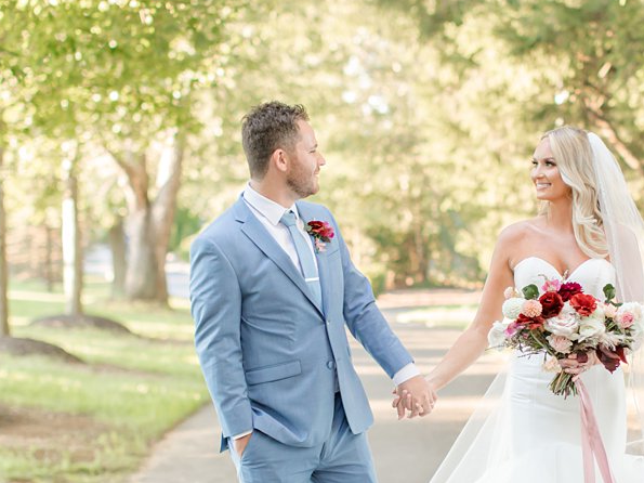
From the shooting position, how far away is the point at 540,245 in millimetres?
6854

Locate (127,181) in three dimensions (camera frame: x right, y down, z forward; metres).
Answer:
(-5.31, -1.64, 40.86)

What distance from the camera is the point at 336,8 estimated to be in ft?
134

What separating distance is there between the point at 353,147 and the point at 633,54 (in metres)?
30.4

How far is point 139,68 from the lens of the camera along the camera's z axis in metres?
14.3

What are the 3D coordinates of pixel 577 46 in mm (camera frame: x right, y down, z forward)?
(3439, -2634, 19626)

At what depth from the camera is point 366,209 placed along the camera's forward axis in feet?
178

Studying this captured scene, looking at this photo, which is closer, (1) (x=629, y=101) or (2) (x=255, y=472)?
(2) (x=255, y=472)

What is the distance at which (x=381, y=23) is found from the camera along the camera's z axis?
132ft

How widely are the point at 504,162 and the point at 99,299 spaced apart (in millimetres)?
24992

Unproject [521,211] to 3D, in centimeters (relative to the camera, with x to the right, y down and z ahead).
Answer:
(414, -62, 3035)

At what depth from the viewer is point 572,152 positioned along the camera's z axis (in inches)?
264

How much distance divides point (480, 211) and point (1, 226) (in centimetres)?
1840

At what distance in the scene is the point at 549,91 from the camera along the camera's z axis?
21227 mm

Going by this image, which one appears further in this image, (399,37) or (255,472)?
(399,37)

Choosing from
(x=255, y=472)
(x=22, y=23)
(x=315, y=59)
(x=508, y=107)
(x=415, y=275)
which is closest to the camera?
(x=255, y=472)

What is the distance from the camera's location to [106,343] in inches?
1104

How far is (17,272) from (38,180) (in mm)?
44839

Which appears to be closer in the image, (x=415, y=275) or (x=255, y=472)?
(x=255, y=472)

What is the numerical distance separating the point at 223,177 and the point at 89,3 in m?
33.4

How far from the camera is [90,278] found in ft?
263

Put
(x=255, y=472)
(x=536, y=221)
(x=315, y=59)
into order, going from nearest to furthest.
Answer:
(x=255, y=472), (x=536, y=221), (x=315, y=59)

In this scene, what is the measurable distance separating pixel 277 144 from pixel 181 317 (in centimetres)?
3395
